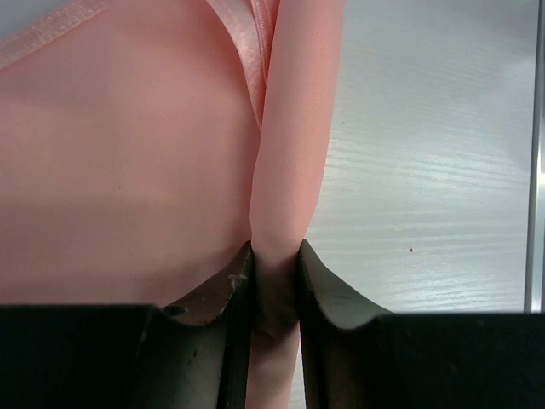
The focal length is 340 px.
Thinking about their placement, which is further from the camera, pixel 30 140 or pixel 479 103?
pixel 479 103

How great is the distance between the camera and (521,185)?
21.2 cm

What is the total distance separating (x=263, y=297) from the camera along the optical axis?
0.132 metres

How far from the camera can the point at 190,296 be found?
3.49 inches

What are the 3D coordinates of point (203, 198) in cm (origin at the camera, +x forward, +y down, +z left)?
(14.5, -0.3, 3.2)

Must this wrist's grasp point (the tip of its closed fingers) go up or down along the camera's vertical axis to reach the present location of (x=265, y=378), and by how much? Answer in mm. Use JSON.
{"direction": "down", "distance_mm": 54}

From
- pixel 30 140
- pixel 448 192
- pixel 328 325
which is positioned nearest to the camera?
pixel 328 325

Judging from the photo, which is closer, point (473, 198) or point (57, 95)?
point (57, 95)

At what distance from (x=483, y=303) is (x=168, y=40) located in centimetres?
22.4

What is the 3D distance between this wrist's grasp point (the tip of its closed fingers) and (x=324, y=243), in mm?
30

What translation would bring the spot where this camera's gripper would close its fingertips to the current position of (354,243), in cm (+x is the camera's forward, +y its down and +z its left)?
(2.2, 0.1, -4.1)

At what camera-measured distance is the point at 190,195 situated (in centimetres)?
14.3

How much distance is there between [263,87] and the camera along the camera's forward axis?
151mm

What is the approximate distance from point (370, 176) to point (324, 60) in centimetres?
6.4

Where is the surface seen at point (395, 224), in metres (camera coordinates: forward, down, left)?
(0.180, 0.010, -0.064)

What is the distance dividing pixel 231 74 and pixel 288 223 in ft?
0.237

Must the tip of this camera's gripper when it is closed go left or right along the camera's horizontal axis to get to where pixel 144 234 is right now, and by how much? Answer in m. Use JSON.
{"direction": "left", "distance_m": 0.053}

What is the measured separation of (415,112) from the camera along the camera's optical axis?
18.3 cm

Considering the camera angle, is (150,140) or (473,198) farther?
(473,198)

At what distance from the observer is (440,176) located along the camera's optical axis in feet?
0.623

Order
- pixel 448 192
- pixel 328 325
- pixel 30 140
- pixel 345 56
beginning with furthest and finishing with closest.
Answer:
pixel 448 192 > pixel 345 56 > pixel 30 140 > pixel 328 325

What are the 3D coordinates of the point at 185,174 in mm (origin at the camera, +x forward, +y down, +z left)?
(142, -14, 39)

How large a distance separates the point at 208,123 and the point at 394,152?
0.099 metres

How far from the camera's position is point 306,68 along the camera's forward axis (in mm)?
135

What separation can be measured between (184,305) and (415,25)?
0.188m

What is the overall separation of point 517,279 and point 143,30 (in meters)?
0.252

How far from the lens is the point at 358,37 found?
170 millimetres
